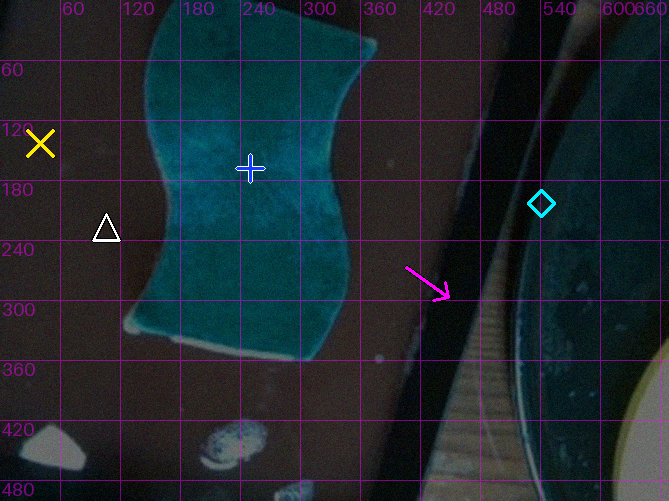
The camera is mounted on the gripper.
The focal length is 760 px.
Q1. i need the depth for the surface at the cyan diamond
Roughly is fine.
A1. 29 centimetres

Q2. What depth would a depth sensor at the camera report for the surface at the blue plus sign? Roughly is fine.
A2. 26 centimetres

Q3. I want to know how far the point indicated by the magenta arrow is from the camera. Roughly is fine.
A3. 29 centimetres

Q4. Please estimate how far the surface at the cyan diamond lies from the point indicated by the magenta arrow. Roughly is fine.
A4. 5 centimetres

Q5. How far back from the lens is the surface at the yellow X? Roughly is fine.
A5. 26 centimetres

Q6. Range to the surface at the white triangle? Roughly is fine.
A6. 27 centimetres

